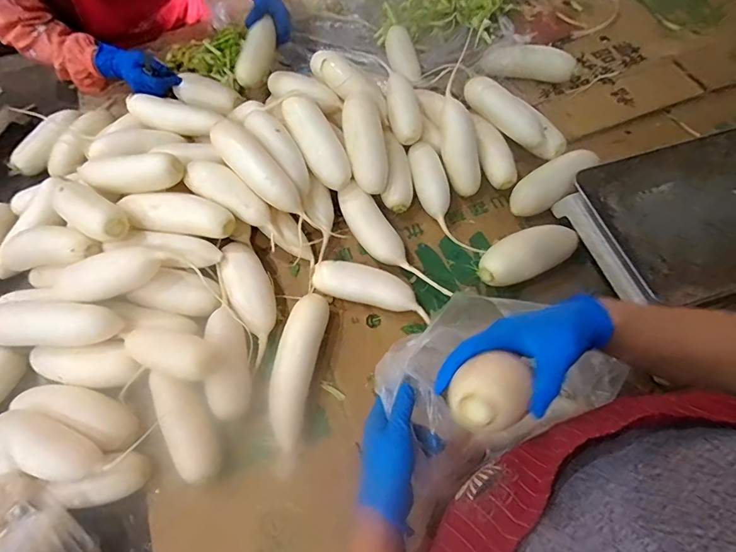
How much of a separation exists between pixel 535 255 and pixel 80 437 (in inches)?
25.99

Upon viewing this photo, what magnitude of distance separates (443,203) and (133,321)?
1.696 ft

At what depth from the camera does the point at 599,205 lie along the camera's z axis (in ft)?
2.032

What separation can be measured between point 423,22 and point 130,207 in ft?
2.393

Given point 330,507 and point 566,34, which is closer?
point 330,507

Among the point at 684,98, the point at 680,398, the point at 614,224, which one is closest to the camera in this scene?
the point at 680,398

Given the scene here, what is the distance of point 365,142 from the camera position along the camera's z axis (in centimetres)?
68.0

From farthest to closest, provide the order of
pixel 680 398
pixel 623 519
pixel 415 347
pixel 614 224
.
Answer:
pixel 614 224
pixel 415 347
pixel 680 398
pixel 623 519

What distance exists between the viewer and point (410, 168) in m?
0.728

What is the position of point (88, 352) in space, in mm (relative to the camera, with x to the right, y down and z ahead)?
(-404, 111, 613)

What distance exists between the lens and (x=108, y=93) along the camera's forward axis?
92.7cm

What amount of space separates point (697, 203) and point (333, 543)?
0.691m

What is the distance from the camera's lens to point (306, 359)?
60.1 cm

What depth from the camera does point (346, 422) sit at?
602 millimetres

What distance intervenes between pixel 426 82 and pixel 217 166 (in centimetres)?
42.3

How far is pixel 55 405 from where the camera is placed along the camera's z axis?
0.572 m

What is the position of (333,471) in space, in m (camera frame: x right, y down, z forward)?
(-0.046, 0.260, 0.564)

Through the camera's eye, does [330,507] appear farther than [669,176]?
No

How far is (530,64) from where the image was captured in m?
0.836

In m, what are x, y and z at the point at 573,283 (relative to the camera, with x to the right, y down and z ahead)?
(0.322, 0.011, 0.665)

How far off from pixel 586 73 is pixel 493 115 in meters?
0.278

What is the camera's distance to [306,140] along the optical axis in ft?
2.270

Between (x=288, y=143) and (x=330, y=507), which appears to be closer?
(x=330, y=507)
